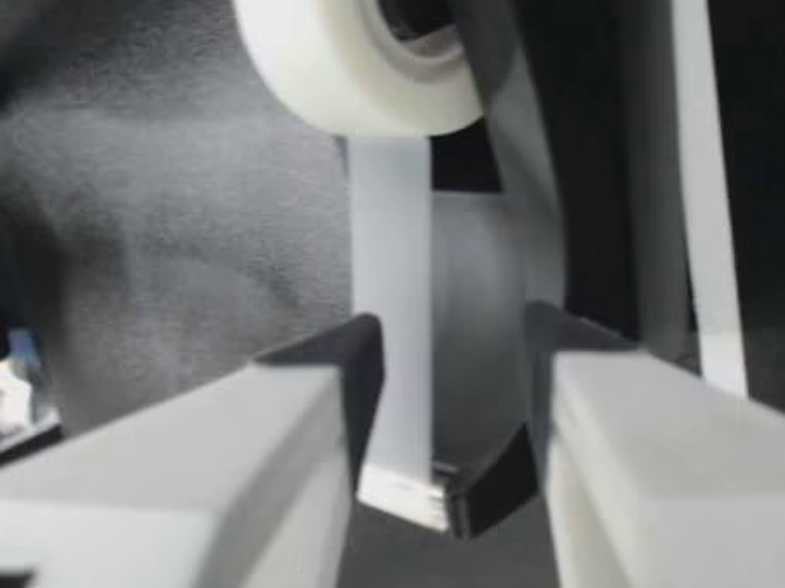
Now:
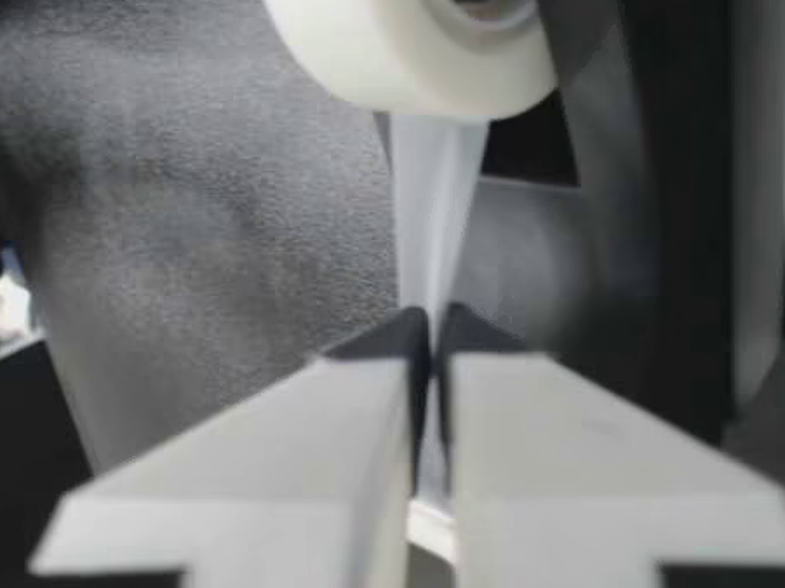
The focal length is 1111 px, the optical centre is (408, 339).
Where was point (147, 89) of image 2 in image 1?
[148, 152]
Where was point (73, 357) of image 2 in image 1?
[78, 410]
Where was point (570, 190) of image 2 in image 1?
[497, 199]
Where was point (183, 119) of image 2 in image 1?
[180, 177]
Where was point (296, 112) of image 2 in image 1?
[279, 163]
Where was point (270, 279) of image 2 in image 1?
[259, 318]
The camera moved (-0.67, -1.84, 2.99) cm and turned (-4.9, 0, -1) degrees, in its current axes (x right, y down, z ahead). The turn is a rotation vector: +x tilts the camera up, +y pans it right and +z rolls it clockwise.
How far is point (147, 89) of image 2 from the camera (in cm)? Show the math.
Same point in image 1: (148, 152)
Lens distortion: small
Without the rotation = (148, 152) rotated by (4.9, 0, 1) degrees = (147, 48)
Shift in y = 48 - 89 = -41 px
Pixels from centre = 48 - 339 = -291 px
Depth = (focal length * move down - pixels from centre * move ahead) / shift = (1111 * (-1.84) - (-291) * 2.99) / (-41) = (-2044.24 - (-870.09)) / (-41) = -1174.15 / (-41) = 28.6 cm
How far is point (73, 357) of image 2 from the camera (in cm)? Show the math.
Same point in image 1: (78, 410)
Lens distortion: small
Without the rotation = (78, 410) rotated by (4.9, 0, 1) degrees = (78, 309)
Shift in y = 309 - 357 = -48 px
Pixels from centre = 309 - 339 = -30 px
Depth = (focal length * move down - pixels from centre * move ahead) / shift = (1111 * (-1.84) - (-30) * 2.99) / (-48) = (-2044.24 - (-89.7)) / (-48) = -1954.54 / (-48) = 40.7 cm
